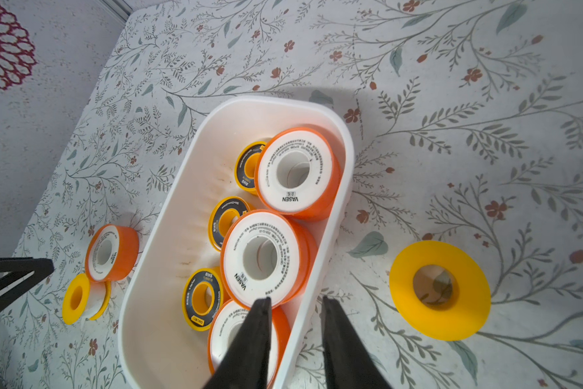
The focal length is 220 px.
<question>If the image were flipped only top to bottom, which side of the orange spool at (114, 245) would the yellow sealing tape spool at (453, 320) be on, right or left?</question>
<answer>Right.</answer>
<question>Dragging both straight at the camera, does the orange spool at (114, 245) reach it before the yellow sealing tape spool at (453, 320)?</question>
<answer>No.</answer>
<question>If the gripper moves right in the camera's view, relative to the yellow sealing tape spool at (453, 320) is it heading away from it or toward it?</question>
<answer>Toward it.</answer>
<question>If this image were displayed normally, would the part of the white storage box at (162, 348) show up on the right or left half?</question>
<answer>Left.</answer>
